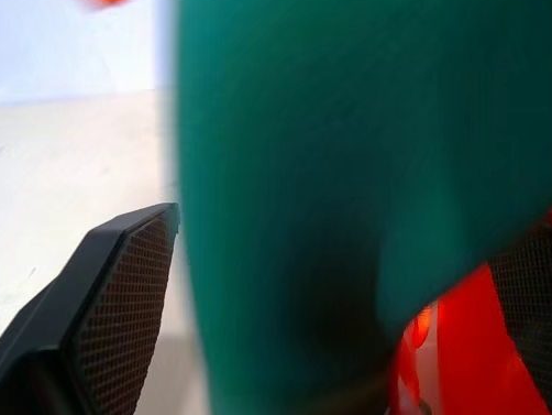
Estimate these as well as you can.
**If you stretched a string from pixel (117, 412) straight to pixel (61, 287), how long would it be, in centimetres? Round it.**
2

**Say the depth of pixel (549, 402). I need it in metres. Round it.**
0.08

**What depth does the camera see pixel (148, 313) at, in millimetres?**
84

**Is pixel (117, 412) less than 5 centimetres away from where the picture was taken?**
No.

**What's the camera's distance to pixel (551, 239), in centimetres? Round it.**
7

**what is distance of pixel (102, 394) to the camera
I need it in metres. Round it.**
0.07

